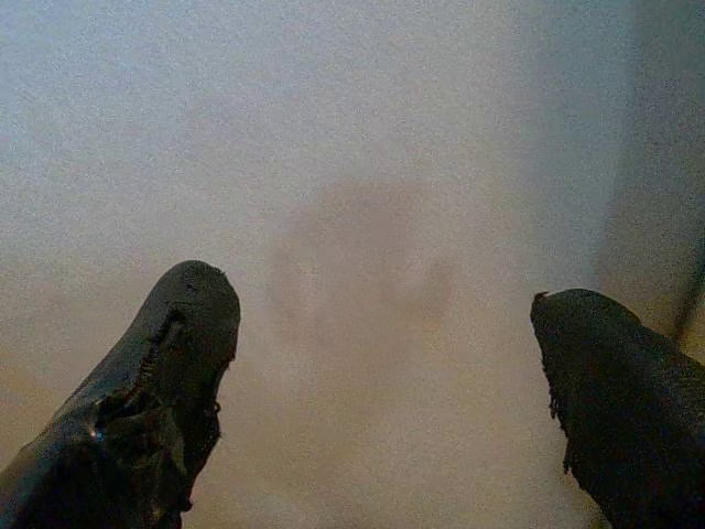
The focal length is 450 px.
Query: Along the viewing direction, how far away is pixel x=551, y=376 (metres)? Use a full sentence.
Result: The camera sees pixel x=551, y=376 at a depth of 0.09 m.
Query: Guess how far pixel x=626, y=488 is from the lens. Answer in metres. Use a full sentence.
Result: The range from the camera to pixel x=626, y=488 is 0.07 m.
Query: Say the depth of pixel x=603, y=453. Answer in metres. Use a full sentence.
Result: Pixel x=603, y=453 appears at a camera distance of 0.08 m.
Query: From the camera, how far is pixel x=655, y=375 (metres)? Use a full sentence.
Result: In camera coordinates, pixel x=655, y=375 has a depth of 0.07 m.
